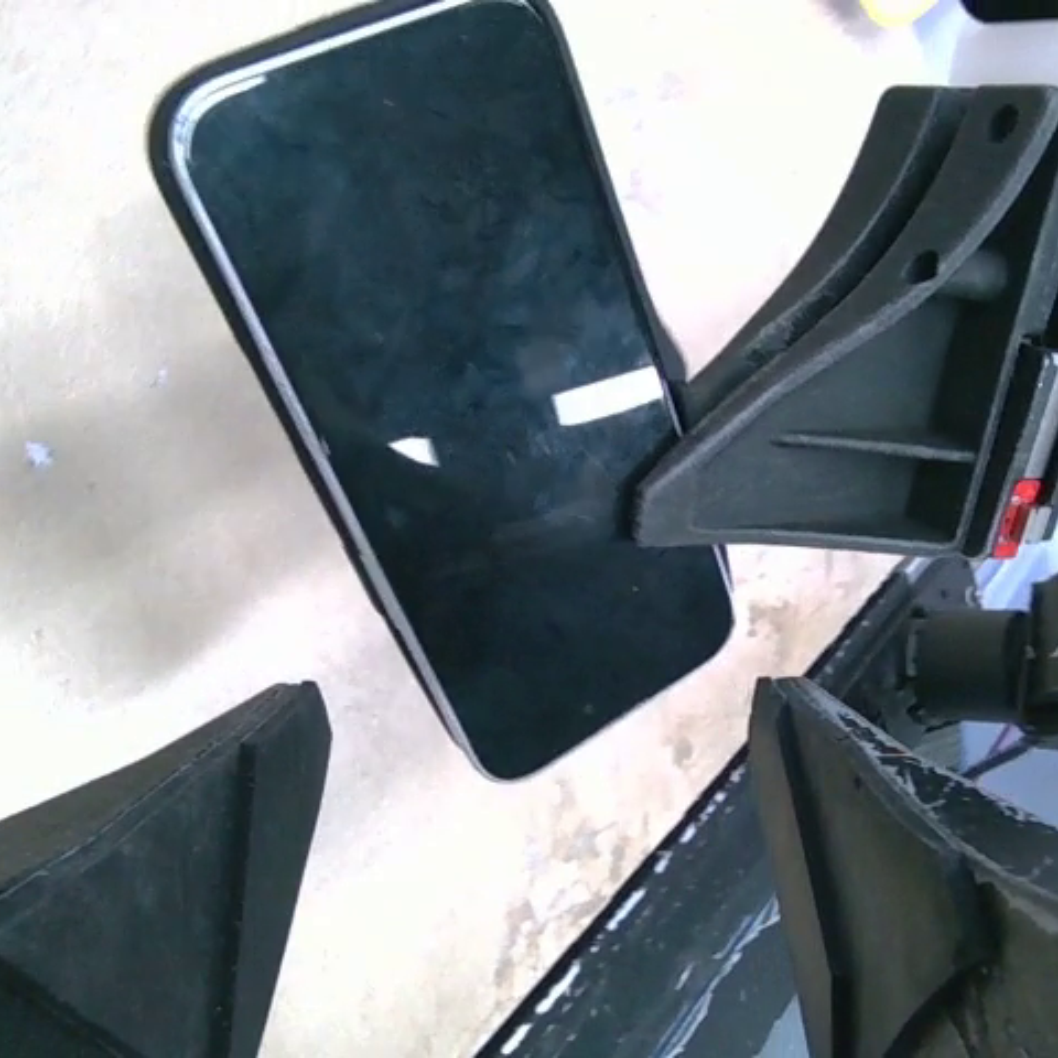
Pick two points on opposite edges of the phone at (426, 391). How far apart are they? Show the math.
Actual size ≈ 7.3 cm
Edge pixels: (299, 455), (642, 283)
Size in the image = sqrt((642 - 299)^2 + (455 - 283)^2) = 384 px
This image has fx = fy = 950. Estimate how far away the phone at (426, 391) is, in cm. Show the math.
Distance = focal length * actual size / size in the image = 950 * 7.3 / 384 = 18.1 cm
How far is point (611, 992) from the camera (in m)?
0.359
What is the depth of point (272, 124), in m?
0.149
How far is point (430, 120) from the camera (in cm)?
15.9
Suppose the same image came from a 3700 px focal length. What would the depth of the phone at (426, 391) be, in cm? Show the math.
Distance = focal length * actual size / size in the image = 3700 * 7.3 / 384 = 70.3 cm
